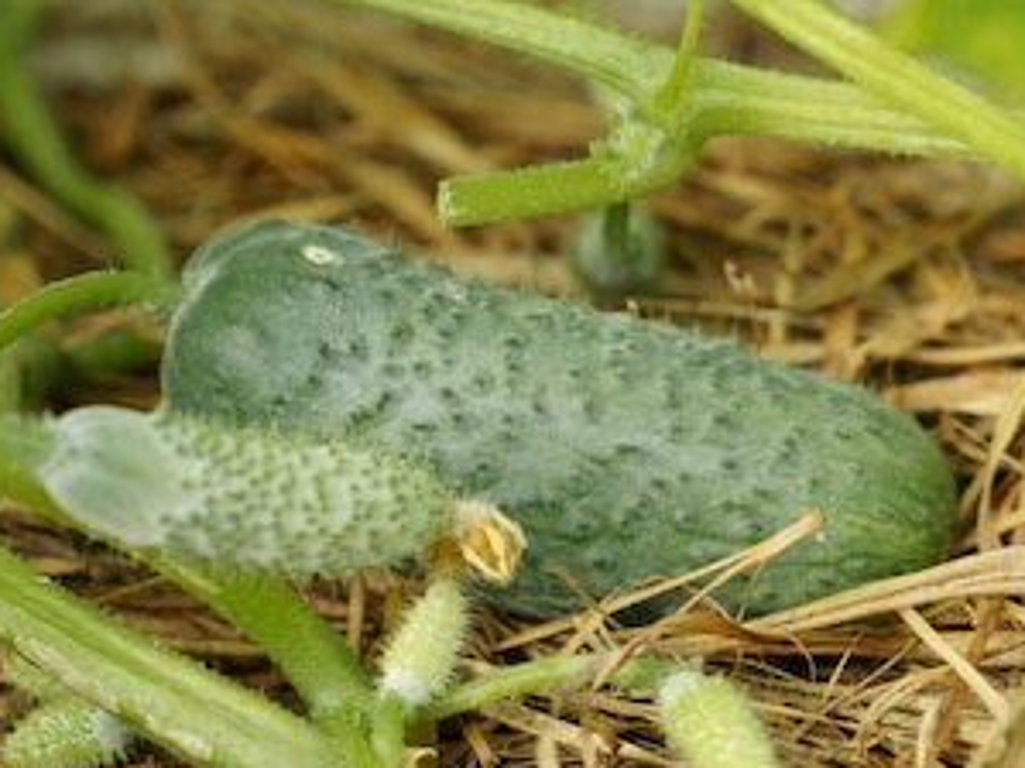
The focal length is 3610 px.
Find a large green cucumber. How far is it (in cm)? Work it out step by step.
Pixel: (560, 416)
Edges: (183, 300), (944, 540)
Apparent size = √((944 - 183)² + (540 - 300)²) = 798 px
Real size ≈ 12.0 cm
Distance = focal length × real size / apparent size = 3610 × 12.0 / 798 = 54.3 cm
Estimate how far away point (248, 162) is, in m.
0.691
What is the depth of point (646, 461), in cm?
54.0
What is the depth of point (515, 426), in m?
0.542
